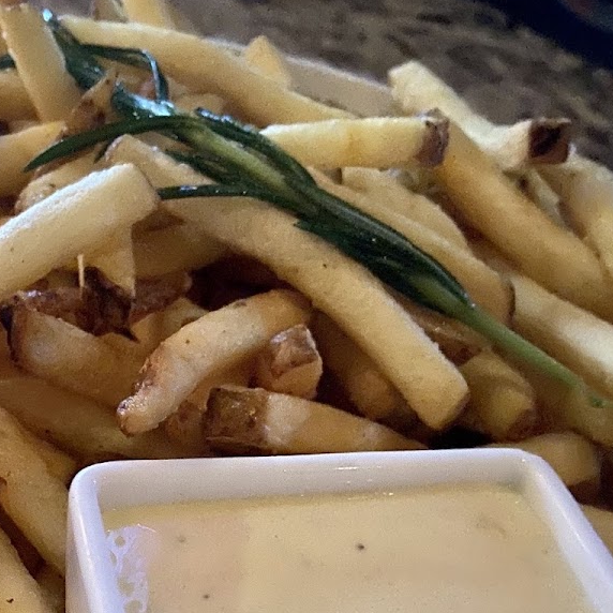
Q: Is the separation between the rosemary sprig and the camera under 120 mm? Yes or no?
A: no
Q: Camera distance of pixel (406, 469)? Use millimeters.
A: 232 mm
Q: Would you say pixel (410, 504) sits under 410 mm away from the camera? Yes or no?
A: yes
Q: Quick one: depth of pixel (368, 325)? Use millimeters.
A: 246 mm
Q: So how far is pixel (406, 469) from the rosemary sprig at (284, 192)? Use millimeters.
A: 54 mm
